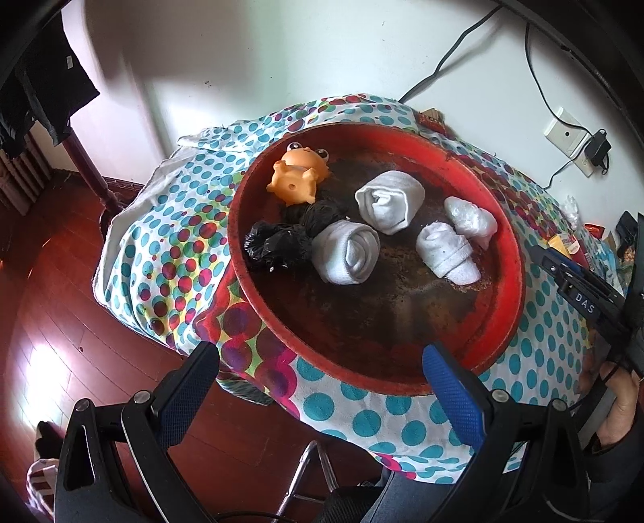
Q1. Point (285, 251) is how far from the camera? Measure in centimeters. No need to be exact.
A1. 17 cm

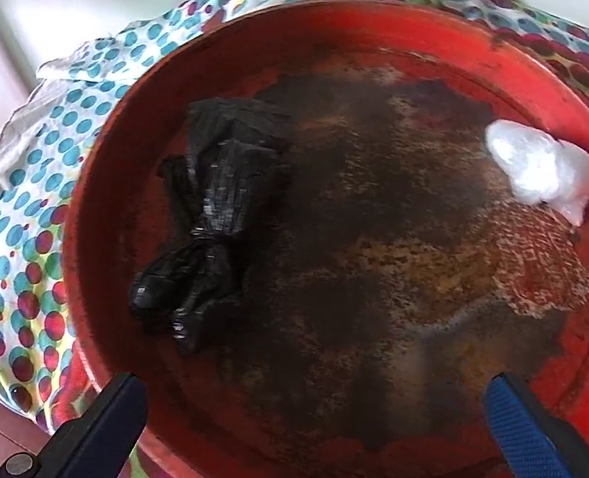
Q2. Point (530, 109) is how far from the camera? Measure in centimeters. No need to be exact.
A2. 25 cm

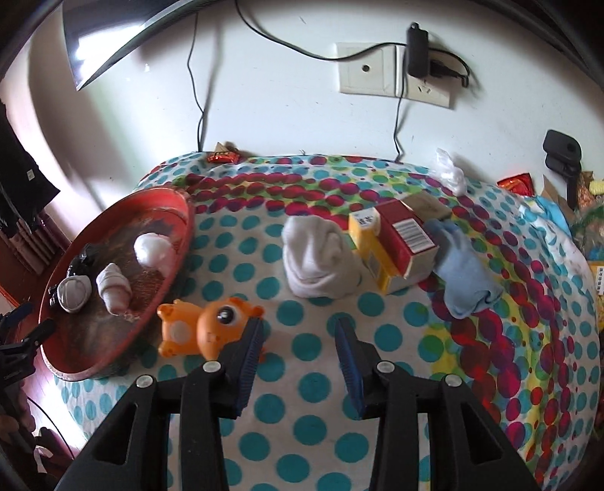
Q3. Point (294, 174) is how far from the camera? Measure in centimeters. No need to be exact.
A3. 34 cm

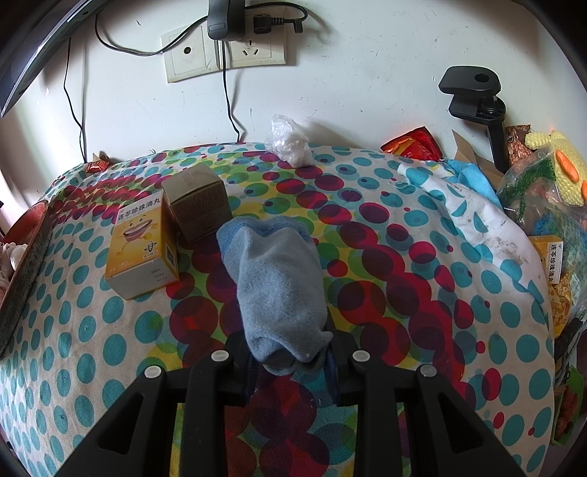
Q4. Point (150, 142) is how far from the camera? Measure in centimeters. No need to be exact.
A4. 28 cm

